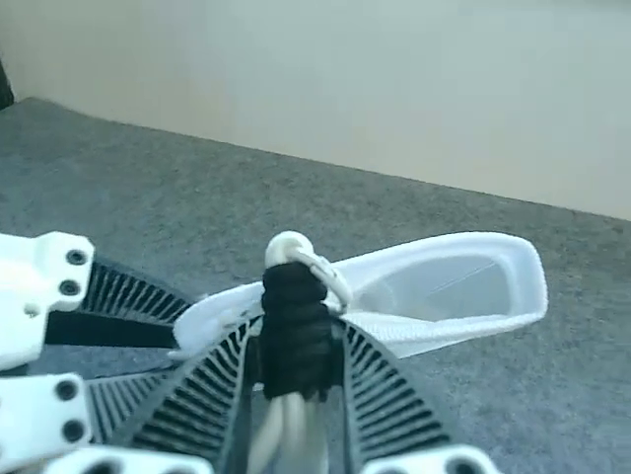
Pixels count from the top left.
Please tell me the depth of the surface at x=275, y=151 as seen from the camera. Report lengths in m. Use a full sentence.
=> The surface at x=275, y=151 is at a depth of 0.593 meters.
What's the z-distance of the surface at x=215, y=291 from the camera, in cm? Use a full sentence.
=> The surface at x=215, y=291 sits 39.2 centimeters from the camera.
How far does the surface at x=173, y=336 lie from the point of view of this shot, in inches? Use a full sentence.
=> Looking through the camera, the surface at x=173, y=336 is about 6.4 inches away.
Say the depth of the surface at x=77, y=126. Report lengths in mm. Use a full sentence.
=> From where the picture was taken, the surface at x=77, y=126 is about 649 millimeters away.
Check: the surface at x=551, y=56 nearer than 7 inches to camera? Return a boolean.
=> false
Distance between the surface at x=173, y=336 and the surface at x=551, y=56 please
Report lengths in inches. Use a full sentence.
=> As the crow flies, the surface at x=173, y=336 to the surface at x=551, y=56 is 17.1 inches.
